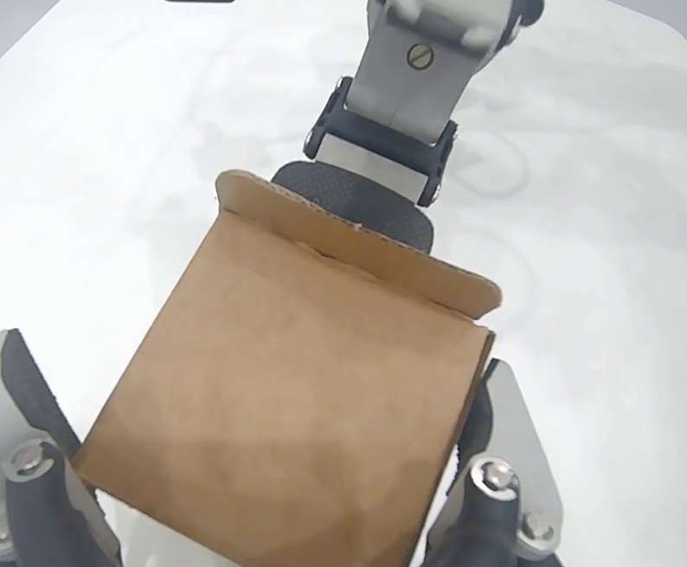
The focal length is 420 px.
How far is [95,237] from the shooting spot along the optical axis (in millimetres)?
207

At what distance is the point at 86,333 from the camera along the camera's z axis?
6.95 inches

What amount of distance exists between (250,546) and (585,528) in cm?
16.7

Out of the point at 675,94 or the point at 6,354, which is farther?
the point at 675,94

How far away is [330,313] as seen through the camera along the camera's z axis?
0.117m

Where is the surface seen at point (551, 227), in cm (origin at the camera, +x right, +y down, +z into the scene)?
(12.9, -3.4, 28.6)

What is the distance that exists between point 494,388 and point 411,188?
75mm

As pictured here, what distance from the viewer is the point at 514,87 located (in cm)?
36.8

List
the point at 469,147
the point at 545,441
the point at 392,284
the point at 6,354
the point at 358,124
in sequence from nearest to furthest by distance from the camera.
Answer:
the point at 6,354 < the point at 392,284 < the point at 358,124 < the point at 545,441 < the point at 469,147

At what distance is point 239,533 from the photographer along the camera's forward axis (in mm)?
83

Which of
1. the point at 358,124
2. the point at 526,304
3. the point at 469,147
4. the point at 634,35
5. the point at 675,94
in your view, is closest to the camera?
the point at 358,124

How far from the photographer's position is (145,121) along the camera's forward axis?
26.3 cm

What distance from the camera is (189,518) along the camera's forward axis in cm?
8.3

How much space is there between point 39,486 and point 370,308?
0.090m

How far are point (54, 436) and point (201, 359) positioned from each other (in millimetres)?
39

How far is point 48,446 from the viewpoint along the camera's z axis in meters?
0.070

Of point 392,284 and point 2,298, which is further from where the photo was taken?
point 2,298

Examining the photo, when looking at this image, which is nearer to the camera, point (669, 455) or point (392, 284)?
point (392, 284)

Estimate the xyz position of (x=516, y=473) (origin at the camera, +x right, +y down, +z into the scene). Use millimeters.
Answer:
(37, 40, 88)

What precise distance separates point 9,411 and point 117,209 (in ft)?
0.571

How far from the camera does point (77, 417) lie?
6.08 inches

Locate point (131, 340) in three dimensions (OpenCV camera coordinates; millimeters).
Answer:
(-99, 26, 180)

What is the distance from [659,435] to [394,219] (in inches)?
7.24
